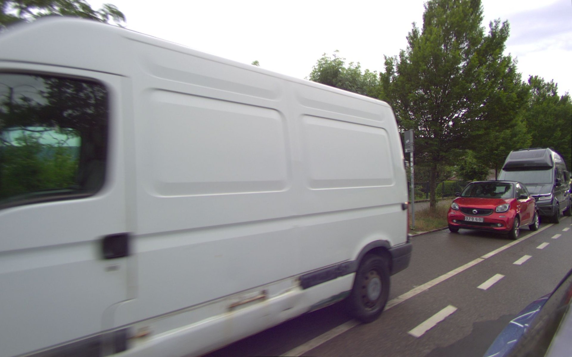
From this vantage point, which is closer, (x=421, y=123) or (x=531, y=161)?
(x=421, y=123)

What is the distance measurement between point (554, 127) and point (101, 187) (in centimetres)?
2599

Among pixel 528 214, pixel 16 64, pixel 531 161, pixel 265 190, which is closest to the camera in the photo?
pixel 16 64

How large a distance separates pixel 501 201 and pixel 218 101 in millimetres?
8628

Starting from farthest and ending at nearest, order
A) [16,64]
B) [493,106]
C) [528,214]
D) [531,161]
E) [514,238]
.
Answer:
[531,161]
[493,106]
[528,214]
[514,238]
[16,64]

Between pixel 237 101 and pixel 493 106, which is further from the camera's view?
pixel 493 106

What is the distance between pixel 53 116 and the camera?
4.96ft

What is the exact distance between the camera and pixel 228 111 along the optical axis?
7.17 feet

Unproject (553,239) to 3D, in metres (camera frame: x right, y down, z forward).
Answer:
(6.98, 1.58, 7.60)

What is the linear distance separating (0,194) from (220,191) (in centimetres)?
110

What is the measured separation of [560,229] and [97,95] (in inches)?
488

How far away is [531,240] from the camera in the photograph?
7.51 meters

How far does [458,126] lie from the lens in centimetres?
957

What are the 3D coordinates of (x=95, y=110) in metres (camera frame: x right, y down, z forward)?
(-1.07, -0.36, 1.68)

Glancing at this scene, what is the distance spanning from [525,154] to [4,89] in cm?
1610

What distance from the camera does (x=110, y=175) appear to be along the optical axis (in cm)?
160

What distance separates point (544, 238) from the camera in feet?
25.5

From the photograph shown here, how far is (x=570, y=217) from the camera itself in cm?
1241

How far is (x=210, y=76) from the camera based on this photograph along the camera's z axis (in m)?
2.12

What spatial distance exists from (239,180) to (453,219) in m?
8.50

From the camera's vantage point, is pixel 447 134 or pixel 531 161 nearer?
pixel 447 134

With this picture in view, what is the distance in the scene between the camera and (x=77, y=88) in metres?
1.74

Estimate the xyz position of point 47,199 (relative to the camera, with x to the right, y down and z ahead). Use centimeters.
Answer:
(-115, 11, 144)
